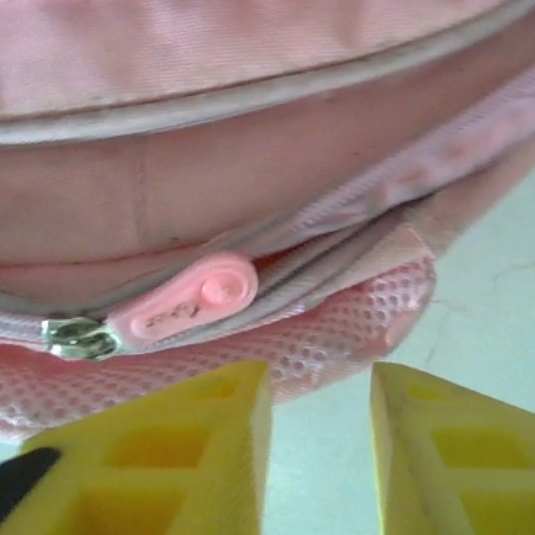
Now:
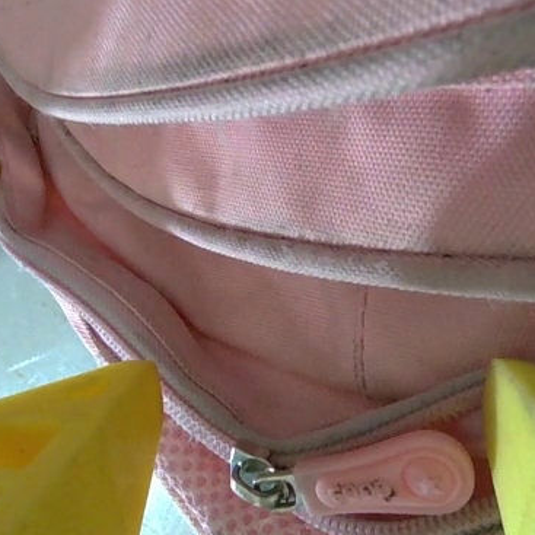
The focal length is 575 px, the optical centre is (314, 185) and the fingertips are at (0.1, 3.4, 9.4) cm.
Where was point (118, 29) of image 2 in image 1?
out of view
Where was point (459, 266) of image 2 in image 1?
[266, 84]
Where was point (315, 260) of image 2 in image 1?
[141, 106]
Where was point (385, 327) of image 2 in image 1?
[164, 183]
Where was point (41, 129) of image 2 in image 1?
out of view
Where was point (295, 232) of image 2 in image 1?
[111, 99]
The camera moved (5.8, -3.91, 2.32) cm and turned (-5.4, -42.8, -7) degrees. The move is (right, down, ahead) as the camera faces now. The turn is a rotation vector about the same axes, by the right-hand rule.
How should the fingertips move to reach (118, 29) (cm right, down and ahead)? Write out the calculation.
Match in image 1: out of view, so can't triangulate
Depth ~ 9.5 cm
Right of the camera = (x - centre x) * depth / focal length = (118 - 314) * 9.5 / 575 = -3.2 cm
Down from the camera = (y - centre y) * depth / focal length = (29 - 185) * 9.5 / 575 = -2.6 cm
From the fingertips = (right, down, depth) - fingertips = (-3.2, -2.6, 9.5) - (0.1, 3.4, 9.4) = (-3.3, -6.0, 0.1) cm
Between the fingers? no
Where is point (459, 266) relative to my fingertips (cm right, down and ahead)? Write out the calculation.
Match in image 1: (266, 84)
Lens distortion: small
Without the rotation = (266, 84) rotated by (5.4, 42.8, 7) degrees = (792, 14)
Parallax in x = 792 - 459 = 333 px
Pixels from centre = 792 - 314 = 478 px
Depth = (focal length * move right - pixels from centre * move ahead) / parallax = (575 * 5.8 - 478 * 2.32) / 333 = (3335 - 1108.96) / 333 = 2226.04 / 333 = 6.7 cm
Right of the camera = (x - centre x) * depth / focal length = (459 - 314) * 6.7 / 575 = 1.7 cm
Down from the camera = (y - centre y) * depth / focal length = (266 - 185) * 6.7 / 575 = 0.9 cm
From the fingertips = (right, down, depth) - fingertips = (1.7, 0.9, 6.7) - (0.1, 3.4, 9.4) = (1.6, -2.5, -2.7) cm
Between the fingers? no
